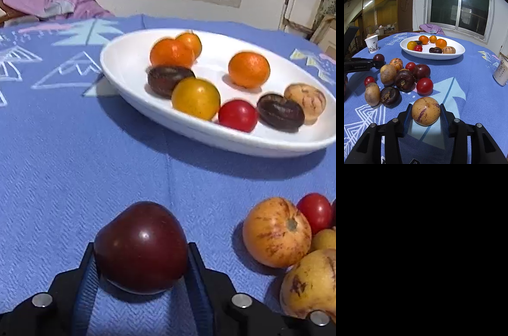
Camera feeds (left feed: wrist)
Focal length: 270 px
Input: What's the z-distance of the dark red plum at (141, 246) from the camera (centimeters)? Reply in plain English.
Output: I'd say 10 centimetres.
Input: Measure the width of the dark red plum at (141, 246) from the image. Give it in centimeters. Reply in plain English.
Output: Roughly 4 centimetres.
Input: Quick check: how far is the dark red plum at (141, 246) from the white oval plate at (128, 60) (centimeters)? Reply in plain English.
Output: Just about 23 centimetres.
